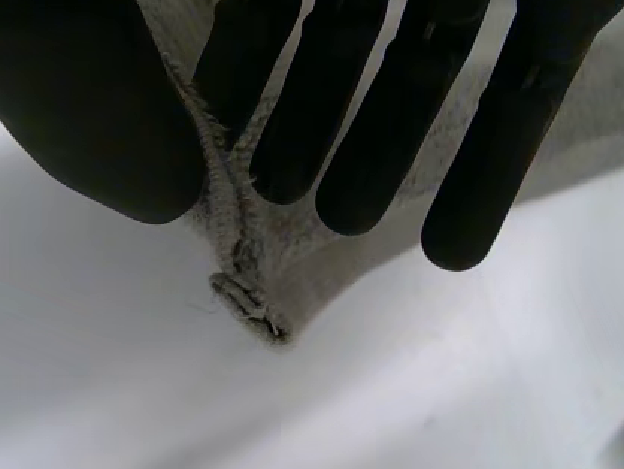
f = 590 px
<question>Let me know the depth of point (x=291, y=387).</question>
<answer>Approx. 21.2 cm</answer>
<question>Let me know the depth of point (x=390, y=344).</question>
<answer>Approx. 23.5 cm</answer>
<question>Let me know the depth of point (x=596, y=292).</question>
<answer>Approx. 29.5 cm</answer>
<question>Let me know the depth of point (x=430, y=384).</question>
<answer>Approx. 24.0 cm</answer>
<question>Let me know the depth of point (x=423, y=342).</question>
<answer>Approx. 24.2 cm</answer>
